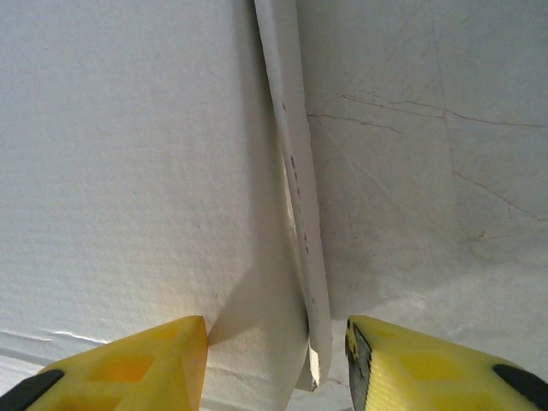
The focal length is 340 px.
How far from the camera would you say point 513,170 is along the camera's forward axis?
0.092 metres

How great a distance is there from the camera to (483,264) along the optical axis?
0.104 meters

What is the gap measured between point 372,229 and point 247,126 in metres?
0.055

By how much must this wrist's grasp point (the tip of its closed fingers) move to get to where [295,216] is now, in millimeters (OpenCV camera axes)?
(8, -32, 29)

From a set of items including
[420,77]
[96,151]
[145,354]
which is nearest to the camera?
[145,354]

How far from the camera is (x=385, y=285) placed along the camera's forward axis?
0.393ft

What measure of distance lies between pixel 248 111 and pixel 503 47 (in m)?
0.072

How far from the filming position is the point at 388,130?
0.330 ft

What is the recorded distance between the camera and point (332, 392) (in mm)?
150

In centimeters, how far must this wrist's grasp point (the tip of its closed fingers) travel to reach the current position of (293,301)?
3.3

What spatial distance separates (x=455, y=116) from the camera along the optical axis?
3.63 inches

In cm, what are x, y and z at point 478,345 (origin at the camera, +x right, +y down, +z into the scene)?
(7.2, 4.8, 11.5)

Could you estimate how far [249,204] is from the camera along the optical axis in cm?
11.6

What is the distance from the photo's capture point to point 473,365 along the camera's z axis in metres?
0.064

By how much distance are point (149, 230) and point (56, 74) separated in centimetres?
7.7

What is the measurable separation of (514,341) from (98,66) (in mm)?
179

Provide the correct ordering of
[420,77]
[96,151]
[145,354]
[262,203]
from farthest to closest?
[96,151] → [262,203] → [420,77] → [145,354]

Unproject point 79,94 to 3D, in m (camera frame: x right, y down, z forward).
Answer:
(-0.079, -0.047, 0.138)

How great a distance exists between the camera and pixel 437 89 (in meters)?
0.092

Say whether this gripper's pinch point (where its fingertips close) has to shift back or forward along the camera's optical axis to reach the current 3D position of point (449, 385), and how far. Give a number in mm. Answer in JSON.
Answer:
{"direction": "back", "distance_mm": 34}

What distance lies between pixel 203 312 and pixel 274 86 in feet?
0.283

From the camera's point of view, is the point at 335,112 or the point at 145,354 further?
the point at 335,112

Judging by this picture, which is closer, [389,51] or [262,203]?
[389,51]

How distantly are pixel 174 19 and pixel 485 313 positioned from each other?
14.3cm

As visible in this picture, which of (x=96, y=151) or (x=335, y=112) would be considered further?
(x=96, y=151)

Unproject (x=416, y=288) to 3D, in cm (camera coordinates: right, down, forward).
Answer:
(5.1, 2.8, 11.6)

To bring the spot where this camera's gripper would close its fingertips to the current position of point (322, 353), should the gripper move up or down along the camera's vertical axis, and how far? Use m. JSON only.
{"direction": "down", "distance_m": 0.022}
